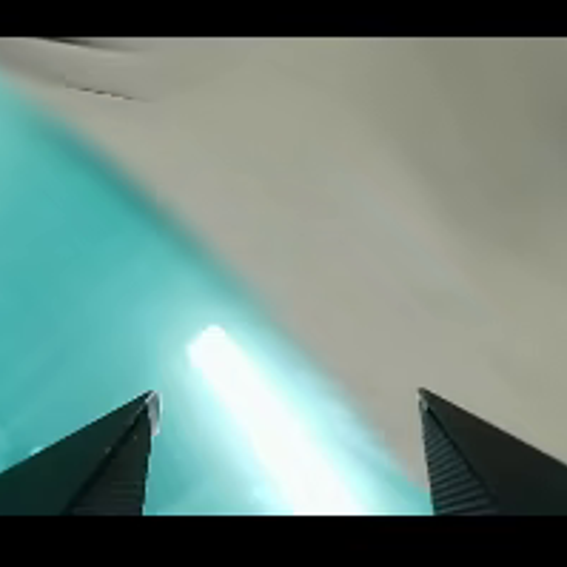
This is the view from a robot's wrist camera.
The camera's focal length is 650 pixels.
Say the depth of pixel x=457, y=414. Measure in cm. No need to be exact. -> approximately 15 cm
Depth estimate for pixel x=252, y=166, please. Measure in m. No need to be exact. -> approximately 0.39 m
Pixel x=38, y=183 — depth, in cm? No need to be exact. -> approximately 41 cm
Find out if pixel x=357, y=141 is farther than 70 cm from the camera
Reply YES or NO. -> NO
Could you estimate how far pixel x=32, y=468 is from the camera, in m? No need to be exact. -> approximately 0.12 m
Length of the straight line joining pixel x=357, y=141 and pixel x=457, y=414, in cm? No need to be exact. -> approximately 26 cm
